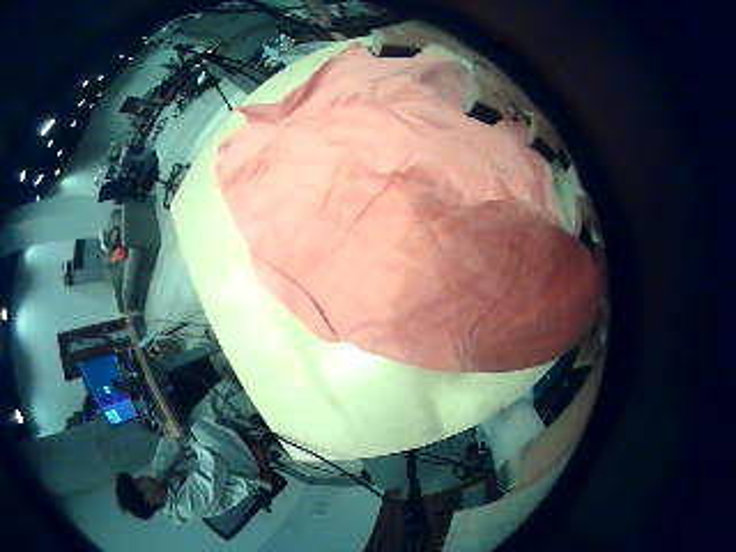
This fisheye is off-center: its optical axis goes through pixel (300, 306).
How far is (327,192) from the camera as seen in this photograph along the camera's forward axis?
0.549ft

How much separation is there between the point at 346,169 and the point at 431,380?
259mm

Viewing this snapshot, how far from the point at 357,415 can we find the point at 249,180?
1.253 feet

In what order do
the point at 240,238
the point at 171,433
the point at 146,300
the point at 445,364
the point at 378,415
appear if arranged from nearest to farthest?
the point at 445,364
the point at 378,415
the point at 240,238
the point at 171,433
the point at 146,300

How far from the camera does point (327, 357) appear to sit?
230 mm

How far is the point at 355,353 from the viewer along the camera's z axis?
8.30 inches

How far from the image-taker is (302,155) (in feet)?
0.542

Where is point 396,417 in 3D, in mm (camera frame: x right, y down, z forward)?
(133, 156, 194)

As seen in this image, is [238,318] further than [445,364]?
Yes

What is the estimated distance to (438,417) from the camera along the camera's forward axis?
165mm

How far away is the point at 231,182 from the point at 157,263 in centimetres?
313.7

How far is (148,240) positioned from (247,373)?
3.161 m

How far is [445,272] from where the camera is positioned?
4.98 inches

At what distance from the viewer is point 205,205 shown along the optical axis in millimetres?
309

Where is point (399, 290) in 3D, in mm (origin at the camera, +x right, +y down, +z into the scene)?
(94, -14, 151)

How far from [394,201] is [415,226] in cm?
3.2

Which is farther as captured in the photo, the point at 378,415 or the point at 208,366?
the point at 208,366

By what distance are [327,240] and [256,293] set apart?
0.485ft

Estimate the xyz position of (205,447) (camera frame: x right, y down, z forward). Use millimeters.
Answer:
(-502, 748, 663)

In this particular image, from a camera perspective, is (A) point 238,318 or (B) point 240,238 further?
(A) point 238,318

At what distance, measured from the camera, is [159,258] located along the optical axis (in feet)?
7.336

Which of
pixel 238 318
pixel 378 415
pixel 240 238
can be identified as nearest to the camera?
pixel 378 415

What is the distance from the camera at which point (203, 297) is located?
1.152 feet
